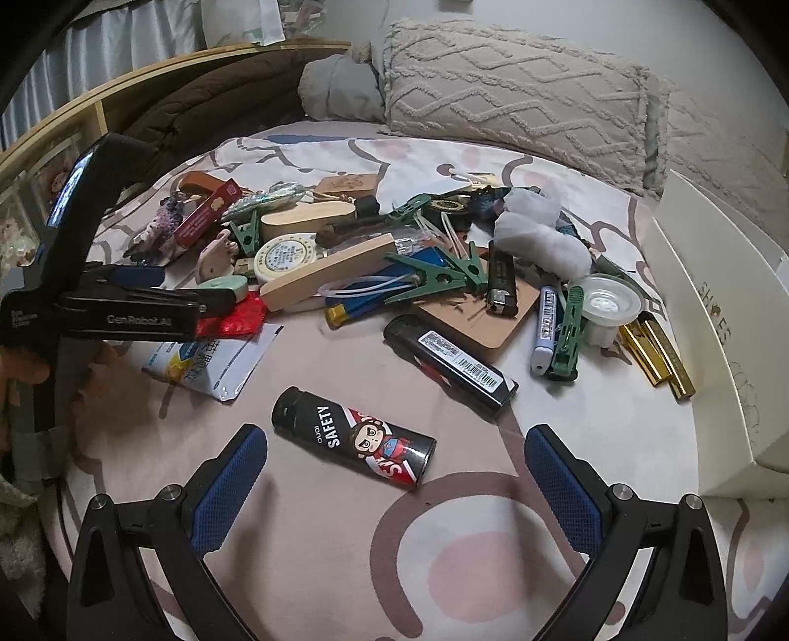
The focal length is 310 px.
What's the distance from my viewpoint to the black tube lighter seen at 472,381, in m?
0.149
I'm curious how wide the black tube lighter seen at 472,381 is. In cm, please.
2.2
